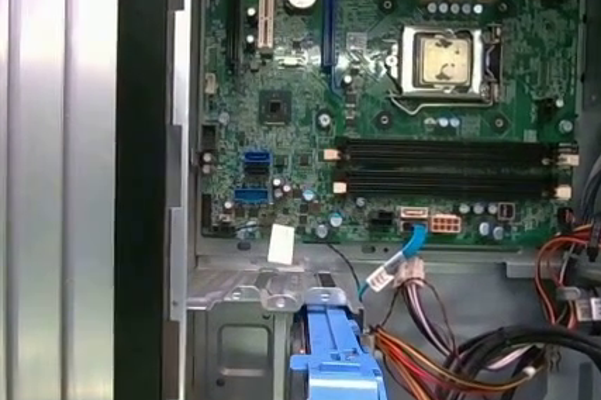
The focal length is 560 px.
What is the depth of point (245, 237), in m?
0.37
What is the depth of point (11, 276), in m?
0.39
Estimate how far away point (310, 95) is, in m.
0.36
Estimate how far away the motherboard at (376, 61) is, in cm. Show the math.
Actual size ≈ 24.5 cm
Opposite edges: (202, 56), (577, 67)
Size in pixels = √((577 − 202)² + (67 − 56)²) = 375 px
Depth = focal length × actual size ÷ size in pixels = 560 × 24.5 ÷ 375 = 36.6 cm
